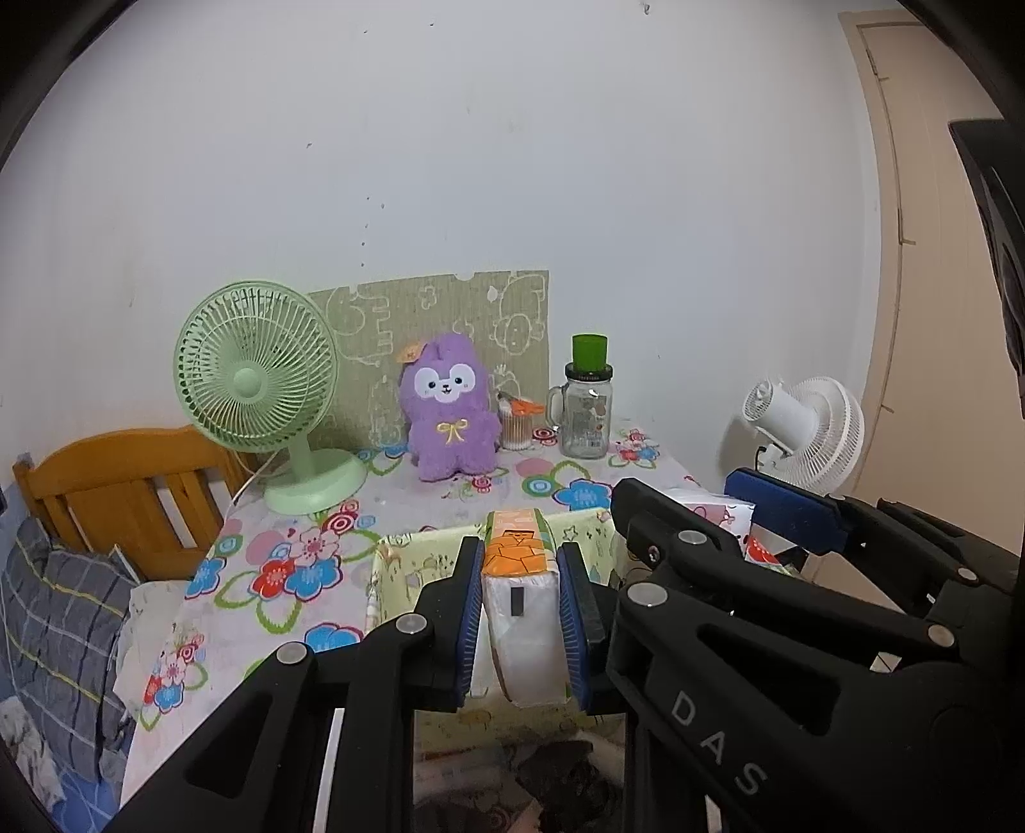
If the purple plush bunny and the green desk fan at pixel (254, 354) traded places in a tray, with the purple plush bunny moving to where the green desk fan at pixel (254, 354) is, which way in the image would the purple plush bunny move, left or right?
Left.
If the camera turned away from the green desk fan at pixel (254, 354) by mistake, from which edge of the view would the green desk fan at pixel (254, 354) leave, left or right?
Left.
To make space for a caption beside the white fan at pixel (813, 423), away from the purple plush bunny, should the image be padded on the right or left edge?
Right.
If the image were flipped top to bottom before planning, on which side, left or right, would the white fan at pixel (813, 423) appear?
Right.
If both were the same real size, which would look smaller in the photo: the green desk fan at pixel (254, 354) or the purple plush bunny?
The purple plush bunny.
